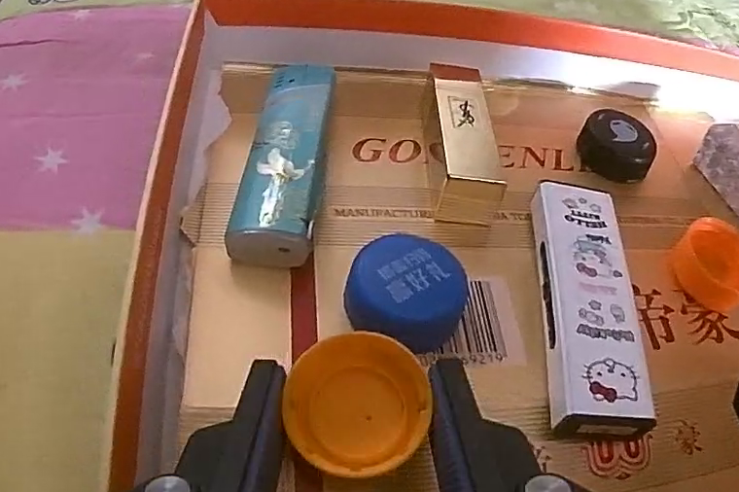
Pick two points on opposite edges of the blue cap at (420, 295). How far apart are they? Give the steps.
Physical size ≈ 2.8 cm
Edge pixels: (350, 268), (462, 311)
Size in the image = √((462 - 350)² + (311 - 268)²) = 120 px
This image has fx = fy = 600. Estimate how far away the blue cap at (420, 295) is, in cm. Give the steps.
Depth = focal length · physical size / size in the image = 600 · 2.8 / 120 = 14.0 cm
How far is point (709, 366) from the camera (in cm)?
15.2
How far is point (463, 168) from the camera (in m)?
0.17
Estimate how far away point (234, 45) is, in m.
0.21
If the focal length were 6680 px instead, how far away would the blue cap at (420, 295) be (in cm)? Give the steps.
Depth = focal length · physical size / size in the image = 6680 · 2.8 / 120 = 155.9 cm
